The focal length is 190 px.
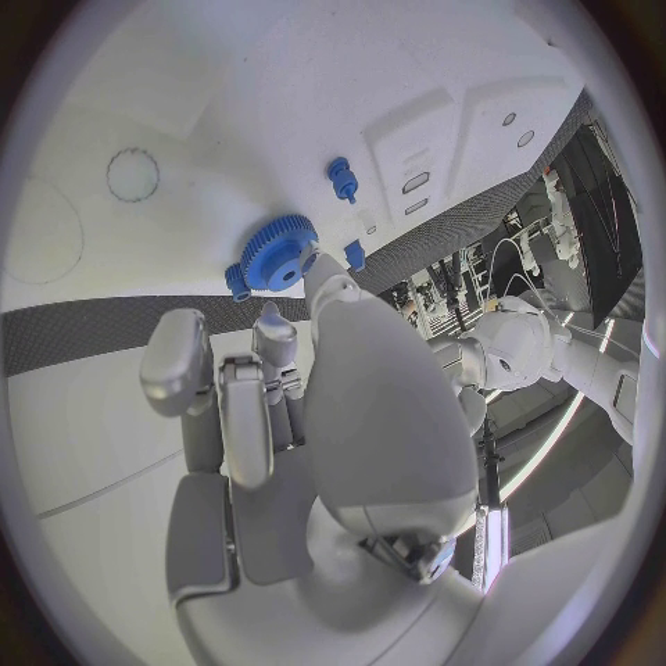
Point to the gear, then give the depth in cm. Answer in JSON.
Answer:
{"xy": [278, 253], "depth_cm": 12.0}

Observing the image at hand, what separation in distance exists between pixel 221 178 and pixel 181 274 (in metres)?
0.07

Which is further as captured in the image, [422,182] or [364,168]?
[422,182]

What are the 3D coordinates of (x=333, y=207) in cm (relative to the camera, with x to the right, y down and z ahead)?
(0.6, -7.3, 12.5)

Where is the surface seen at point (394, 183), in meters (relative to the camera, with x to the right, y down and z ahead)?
(0.051, -0.089, 0.117)

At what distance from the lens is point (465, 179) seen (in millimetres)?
128

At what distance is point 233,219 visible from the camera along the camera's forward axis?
94 mm

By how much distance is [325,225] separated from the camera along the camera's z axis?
0.467 feet

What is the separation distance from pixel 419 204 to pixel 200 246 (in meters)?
0.19

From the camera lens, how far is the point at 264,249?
0.11 metres

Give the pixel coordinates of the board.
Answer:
(210, 83)

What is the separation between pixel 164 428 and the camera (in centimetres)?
71.1

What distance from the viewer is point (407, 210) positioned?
0.16 metres

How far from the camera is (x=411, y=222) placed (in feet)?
0.62

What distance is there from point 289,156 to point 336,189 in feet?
0.10

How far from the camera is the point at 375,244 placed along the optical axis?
0.22 meters

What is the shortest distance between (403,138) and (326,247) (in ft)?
0.36

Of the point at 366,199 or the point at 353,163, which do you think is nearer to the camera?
the point at 353,163
